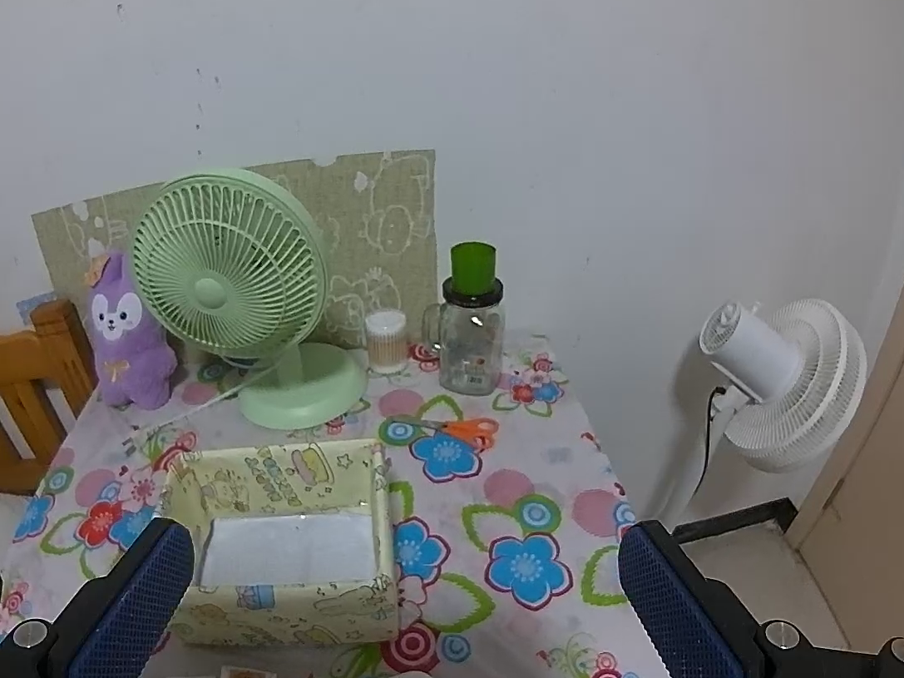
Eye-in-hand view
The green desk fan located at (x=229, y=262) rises 31.0 centimeters from the work surface.
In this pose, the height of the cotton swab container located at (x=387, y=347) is 7.3 centimeters.
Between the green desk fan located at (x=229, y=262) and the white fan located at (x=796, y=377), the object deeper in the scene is the white fan.
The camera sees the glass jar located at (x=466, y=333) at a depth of 60.4 centimeters.
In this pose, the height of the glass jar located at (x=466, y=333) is 13.3 centimeters.
